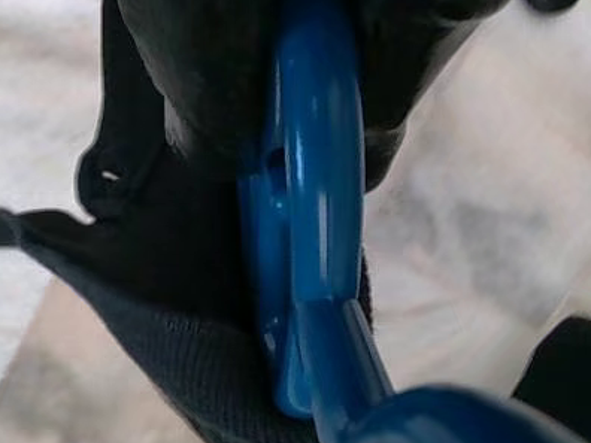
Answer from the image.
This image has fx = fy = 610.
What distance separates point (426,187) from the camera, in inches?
Depth: 25.9 inches.
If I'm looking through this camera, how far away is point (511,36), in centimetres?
About 67.1 centimetres from the camera.
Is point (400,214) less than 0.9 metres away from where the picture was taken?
yes
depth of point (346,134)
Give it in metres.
I'd say 0.063 metres.
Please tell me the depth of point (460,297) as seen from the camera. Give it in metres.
It's 0.652 metres away.
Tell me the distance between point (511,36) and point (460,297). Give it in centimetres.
approx 29.0 centimetres
